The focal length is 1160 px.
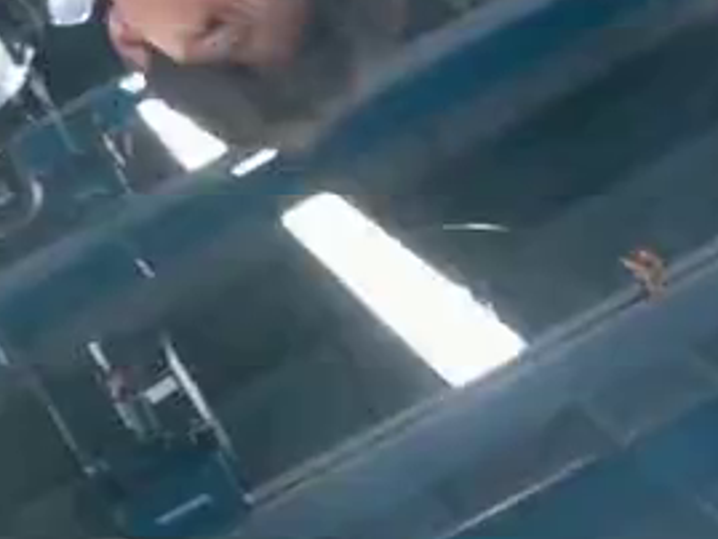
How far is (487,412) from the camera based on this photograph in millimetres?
2489

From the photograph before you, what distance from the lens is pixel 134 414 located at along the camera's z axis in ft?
7.453

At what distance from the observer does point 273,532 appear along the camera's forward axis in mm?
2465

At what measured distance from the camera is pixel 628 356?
98.21 inches
